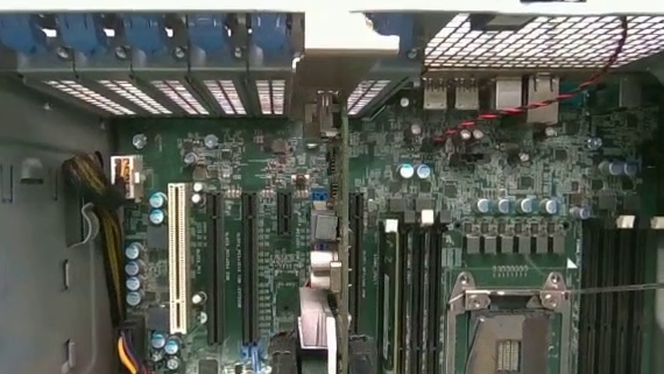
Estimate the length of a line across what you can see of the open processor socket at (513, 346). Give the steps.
True size ≈ 7.6 cm
Edge pixels: (446, 346), (569, 346)
Size in pixels = 569 − 446 = 123 px
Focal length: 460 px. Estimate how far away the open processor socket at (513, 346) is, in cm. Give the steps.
Distance from the camera = focal length × true size ÷ size in pixels = 460 × 7.6 ÷ 123 = 28.4 cm
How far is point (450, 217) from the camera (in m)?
0.255
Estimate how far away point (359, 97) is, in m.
0.210
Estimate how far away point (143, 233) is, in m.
0.269
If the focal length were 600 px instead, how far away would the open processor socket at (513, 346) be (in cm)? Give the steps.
Distance from the camera = focal length × true size ÷ size in pixels = 600 × 7.6 ÷ 123 = 37.1 cm
